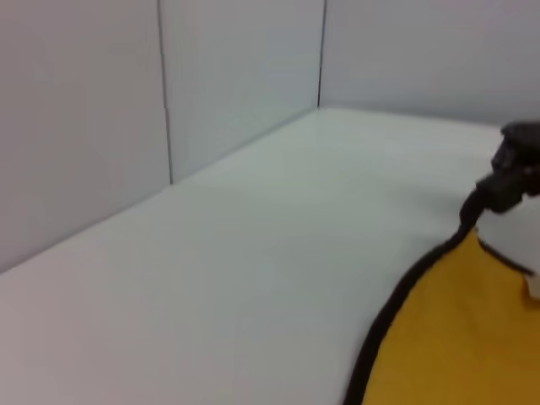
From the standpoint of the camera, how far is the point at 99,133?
1.441 ft

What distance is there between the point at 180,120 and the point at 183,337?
0.883 ft

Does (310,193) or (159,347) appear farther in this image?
(310,193)

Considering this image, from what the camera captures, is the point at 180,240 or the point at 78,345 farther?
the point at 180,240

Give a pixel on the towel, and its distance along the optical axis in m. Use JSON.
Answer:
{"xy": [455, 337], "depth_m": 0.344}

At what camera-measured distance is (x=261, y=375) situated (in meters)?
0.309

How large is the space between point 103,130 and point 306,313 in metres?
0.233

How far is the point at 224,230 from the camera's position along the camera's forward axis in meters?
0.475

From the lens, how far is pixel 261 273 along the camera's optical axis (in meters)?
0.409

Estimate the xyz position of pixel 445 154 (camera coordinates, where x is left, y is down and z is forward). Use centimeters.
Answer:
(-23.6, -6.5, 67.2)

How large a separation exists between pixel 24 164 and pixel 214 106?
0.848 ft

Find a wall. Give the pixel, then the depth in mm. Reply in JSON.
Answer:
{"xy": [171, 84], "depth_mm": 514}

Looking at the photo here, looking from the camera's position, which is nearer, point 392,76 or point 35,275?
point 35,275

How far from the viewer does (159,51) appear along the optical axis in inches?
19.06

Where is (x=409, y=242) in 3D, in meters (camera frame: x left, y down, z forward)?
(-0.129, 0.034, 0.459)

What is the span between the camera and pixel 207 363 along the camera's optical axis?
317 mm

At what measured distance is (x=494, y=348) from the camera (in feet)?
1.106

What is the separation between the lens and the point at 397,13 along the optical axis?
2.588 ft

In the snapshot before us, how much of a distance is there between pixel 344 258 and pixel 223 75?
279 millimetres
